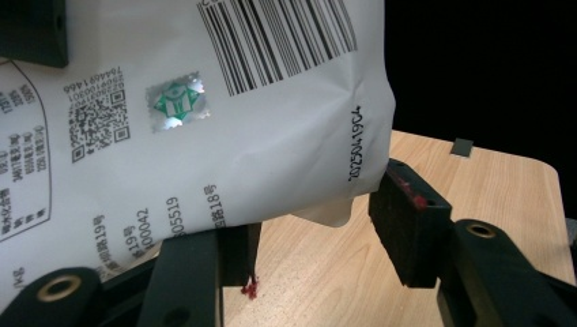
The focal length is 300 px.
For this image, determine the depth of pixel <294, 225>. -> 10.4 inches
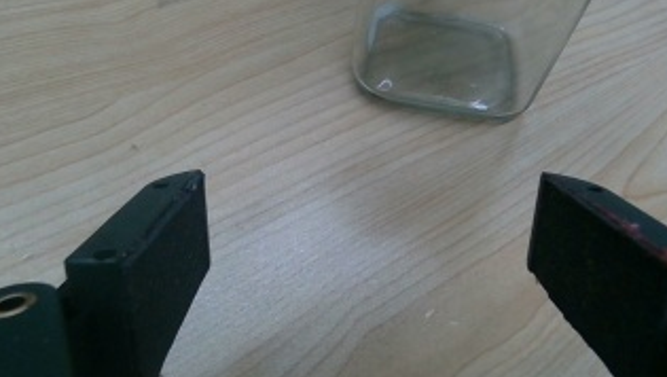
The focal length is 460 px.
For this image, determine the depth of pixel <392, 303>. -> 5.3 inches
